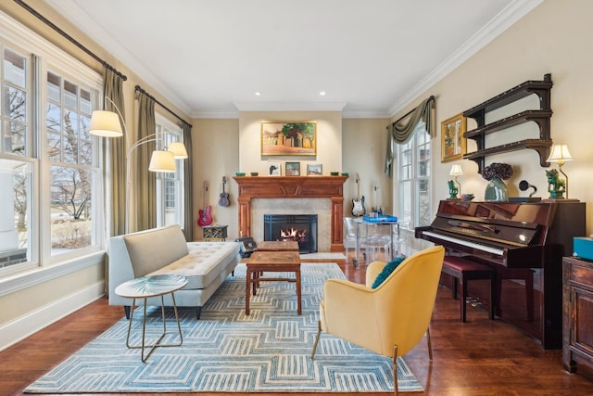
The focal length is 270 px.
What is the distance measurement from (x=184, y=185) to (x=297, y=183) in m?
2.44

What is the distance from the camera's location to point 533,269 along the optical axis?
2197 millimetres

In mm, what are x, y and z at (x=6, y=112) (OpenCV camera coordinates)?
(-2393, -702, 2248)

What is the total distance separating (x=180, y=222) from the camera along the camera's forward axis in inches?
230

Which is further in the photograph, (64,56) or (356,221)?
(356,221)

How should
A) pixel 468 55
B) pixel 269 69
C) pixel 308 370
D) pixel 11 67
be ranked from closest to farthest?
pixel 308 370 → pixel 11 67 → pixel 468 55 → pixel 269 69

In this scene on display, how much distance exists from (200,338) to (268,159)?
4.11 meters

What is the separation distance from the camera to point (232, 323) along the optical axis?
8.27ft

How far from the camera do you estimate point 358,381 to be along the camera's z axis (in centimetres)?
171

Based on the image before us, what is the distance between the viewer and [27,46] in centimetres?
236

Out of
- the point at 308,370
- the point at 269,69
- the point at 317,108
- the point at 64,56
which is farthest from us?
the point at 317,108

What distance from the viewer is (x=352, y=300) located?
1.70m

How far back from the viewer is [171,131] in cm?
538

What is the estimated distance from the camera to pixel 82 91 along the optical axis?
3.09 meters

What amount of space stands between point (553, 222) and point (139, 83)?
5.14 m

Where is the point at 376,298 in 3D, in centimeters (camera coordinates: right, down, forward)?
(47, 59, 160)

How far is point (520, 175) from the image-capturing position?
2756mm

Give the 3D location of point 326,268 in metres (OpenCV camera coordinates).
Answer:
(0.49, 1.15, 4.44)

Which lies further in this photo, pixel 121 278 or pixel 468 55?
pixel 468 55

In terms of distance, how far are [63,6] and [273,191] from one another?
13.0 feet

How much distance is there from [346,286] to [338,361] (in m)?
0.63

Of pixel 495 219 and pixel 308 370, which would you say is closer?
pixel 308 370

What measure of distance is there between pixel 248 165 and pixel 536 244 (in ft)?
15.9
